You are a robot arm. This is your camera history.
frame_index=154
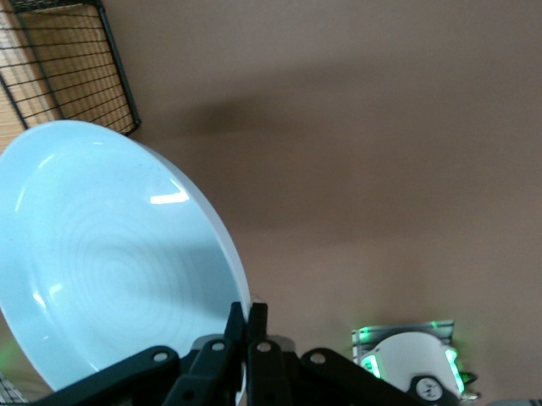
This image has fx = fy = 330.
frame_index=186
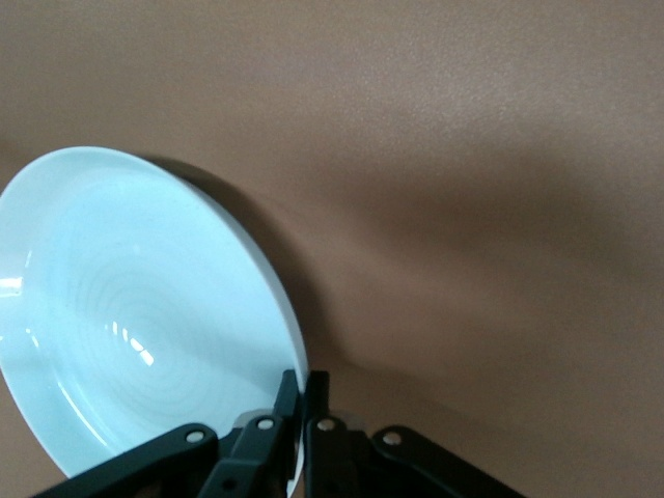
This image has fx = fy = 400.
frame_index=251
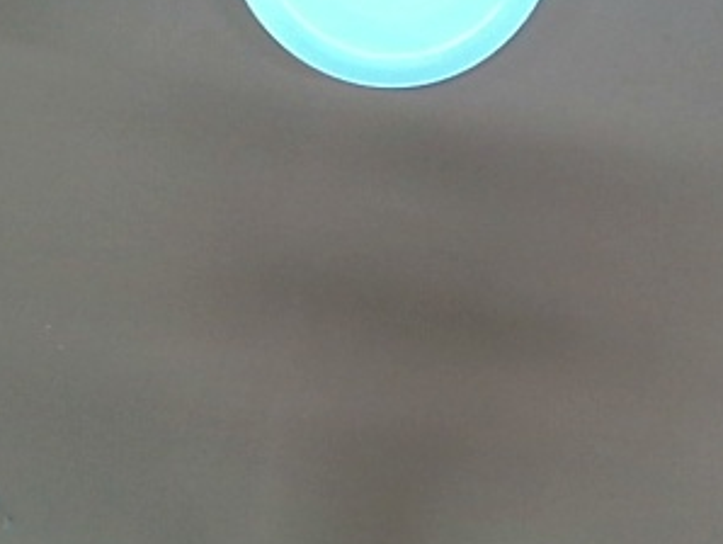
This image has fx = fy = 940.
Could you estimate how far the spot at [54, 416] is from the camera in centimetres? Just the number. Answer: 64.8
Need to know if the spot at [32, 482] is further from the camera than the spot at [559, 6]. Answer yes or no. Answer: yes
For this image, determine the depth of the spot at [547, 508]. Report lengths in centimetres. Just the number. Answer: 64.4
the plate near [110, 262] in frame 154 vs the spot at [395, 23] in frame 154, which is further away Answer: spot at [395, 23] in frame 154
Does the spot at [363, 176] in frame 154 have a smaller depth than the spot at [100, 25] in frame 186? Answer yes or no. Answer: no
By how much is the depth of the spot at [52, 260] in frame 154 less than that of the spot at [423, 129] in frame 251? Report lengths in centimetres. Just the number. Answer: 35.0
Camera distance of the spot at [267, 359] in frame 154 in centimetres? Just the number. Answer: 11.0
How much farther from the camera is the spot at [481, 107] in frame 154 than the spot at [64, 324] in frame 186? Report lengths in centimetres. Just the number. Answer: 22.0
